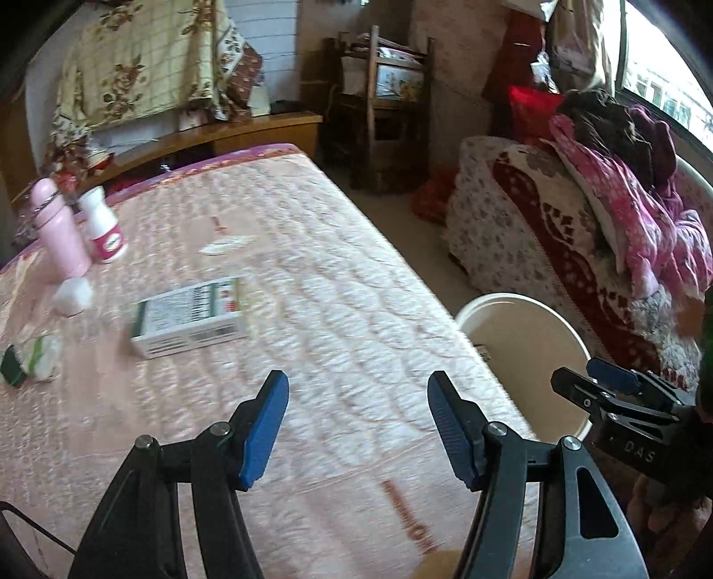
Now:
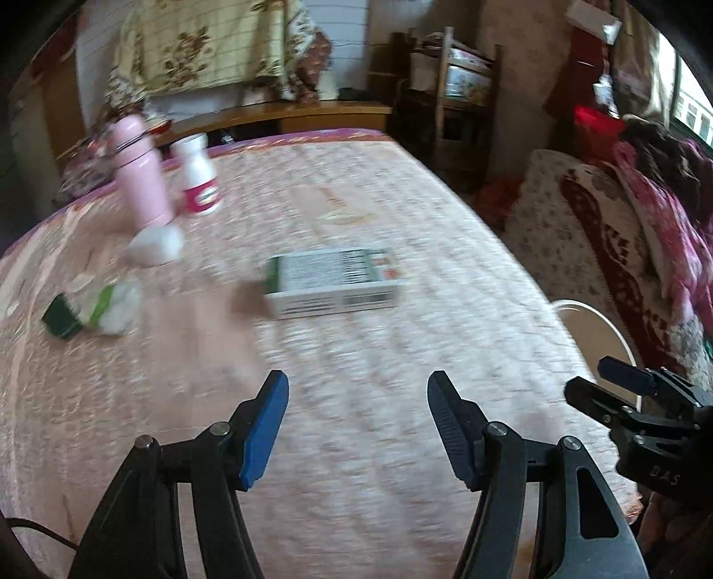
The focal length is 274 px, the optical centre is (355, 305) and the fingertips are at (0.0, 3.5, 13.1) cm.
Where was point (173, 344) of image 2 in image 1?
[82, 385]
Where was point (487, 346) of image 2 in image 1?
[345, 370]
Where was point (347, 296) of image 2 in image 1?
[193, 334]
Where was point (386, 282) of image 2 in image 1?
[225, 315]
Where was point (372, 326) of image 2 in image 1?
[221, 359]
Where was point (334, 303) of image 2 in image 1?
[185, 340]
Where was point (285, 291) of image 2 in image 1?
[144, 335]
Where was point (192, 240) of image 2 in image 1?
[101, 286]
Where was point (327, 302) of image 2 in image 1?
[179, 340]
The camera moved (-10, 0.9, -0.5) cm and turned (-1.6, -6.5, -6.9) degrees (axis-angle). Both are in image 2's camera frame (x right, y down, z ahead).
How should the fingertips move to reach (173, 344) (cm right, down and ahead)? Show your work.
Match in image 1: (82, 385)
Lens distortion: too large to triangulate
Estimated depth ~ 19.1 cm
Right of the camera ~ -15.3 cm
Down from the camera ~ 3.2 cm
From the fingertips = (right, down, depth) - fingertips = (-15.3, 3.2, 19.1) - (0.0, 3.5, 13.1) = (-15.3, -0.3, 6.0) cm
Between the fingers? no
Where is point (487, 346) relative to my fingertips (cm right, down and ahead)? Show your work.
Match in image 1: (345, 370)
Lens distortion: too large to triangulate
Estimated depth ~ 20.9 cm
Right of the camera ~ 11.0 cm
Down from the camera ~ 3.4 cm
From the fingertips = (right, down, depth) - fingertips = (11.0, 3.4, 20.9) - (0.0, 3.5, 13.1) = (11.0, -0.1, 7.8) cm
Between the fingers? no
